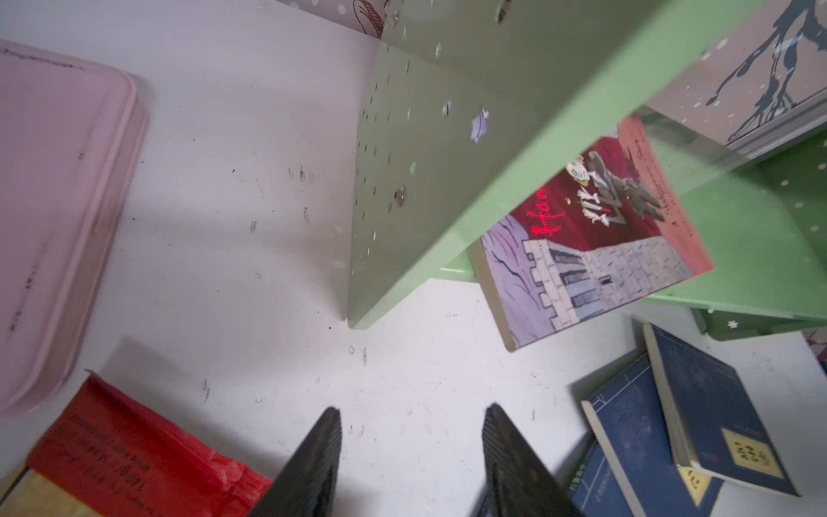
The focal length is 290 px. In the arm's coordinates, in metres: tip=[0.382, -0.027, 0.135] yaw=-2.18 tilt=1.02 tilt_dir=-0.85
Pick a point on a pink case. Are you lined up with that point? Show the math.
Pink case: at (73, 113)
Spot straight below the gripper: (344, 421)
Gap right in the image ≈ -0.187 m
Gap up in the image ≈ 0.151 m
Image right, in the arm's axes = (cos(yaw), sin(yaw)) = (cos(-2.18), sin(-2.18)) = (-0.572, -0.820)
Image up, in the arm's axes = (-sin(yaw), cos(yaw)) = (0.820, -0.572)
Move = gap right · image right + gap up · image up = -0.187 · (-0.572, -0.820) + 0.151 · (0.820, -0.572) = (0.231, 0.067) m
Goal = tip + move = (0.382, -0.027) + (0.231, 0.067) = (0.613, 0.040) m
Distance to move = √(0.231² + 0.067²) = 0.241 m
Lined up (within 0.02 m)? 0.241 ≥ 0.02, so no
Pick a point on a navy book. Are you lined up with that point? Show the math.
Navy book: at (661, 489)
Spot straight below the gripper: (344, 421)
Gap right in the image ≈ 0.278 m
Gap up in the image ≈ -0.050 m
Image right, in the arm's axes = (cos(yaw), sin(yaw)) = (cos(-2.18), sin(-2.18)) = (-0.572, -0.820)
Image up, in the arm's axes = (-sin(yaw), cos(yaw)) = (0.820, -0.572)
Move = gap right · image right + gap up · image up = 0.278 · (-0.572, -0.820) + (-0.050) · (0.820, -0.572) = (-0.200, -0.199) m
Goal = tip + move = (0.382, -0.027) + (-0.200, -0.199) = (0.182, -0.226) m
Distance to move = √((-0.200)² + (-0.199)²) = 0.282 m
Lined up (within 0.02 m)? 0.282 ≥ 0.02, so no
